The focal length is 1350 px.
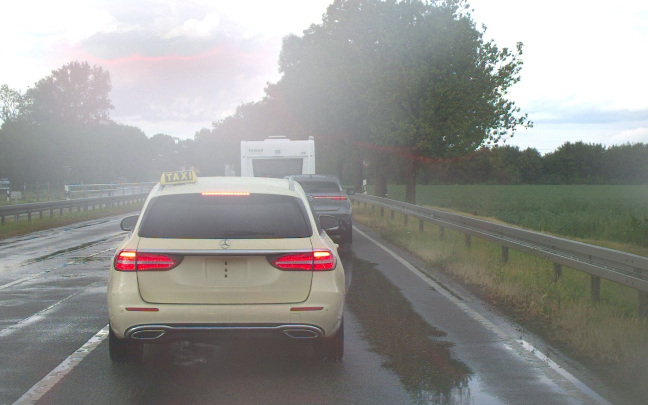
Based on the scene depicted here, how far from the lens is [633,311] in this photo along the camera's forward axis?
13.1 m

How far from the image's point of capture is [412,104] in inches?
2628

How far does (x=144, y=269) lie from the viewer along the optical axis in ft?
31.7

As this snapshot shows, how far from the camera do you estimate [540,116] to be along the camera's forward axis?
66.9 m

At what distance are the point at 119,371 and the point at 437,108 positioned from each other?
58.7 meters

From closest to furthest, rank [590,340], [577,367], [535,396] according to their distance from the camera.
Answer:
[535,396], [577,367], [590,340]

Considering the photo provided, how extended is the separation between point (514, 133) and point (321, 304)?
181 ft

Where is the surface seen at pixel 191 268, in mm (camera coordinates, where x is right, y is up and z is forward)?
(-950, -471, 9677)

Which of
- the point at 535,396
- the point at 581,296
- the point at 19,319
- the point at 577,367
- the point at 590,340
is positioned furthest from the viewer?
the point at 581,296

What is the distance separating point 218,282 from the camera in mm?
9620

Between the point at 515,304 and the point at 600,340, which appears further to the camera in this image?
the point at 515,304

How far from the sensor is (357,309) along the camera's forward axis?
399 inches

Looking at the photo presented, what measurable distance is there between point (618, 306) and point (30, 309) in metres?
6.50

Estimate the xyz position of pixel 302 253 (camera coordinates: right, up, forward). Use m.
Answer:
(-0.15, -0.36, 9.70)

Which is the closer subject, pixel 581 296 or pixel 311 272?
pixel 311 272

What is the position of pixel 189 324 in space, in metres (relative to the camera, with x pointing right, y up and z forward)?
(-0.95, -0.86, 9.55)

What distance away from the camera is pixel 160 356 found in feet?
31.3

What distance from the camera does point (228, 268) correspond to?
31.7 ft

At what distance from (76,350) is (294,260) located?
289 cm

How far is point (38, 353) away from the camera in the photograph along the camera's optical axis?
11539 mm

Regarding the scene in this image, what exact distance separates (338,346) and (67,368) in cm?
208

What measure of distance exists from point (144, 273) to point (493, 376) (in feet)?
9.01

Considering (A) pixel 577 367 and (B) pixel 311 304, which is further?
(A) pixel 577 367
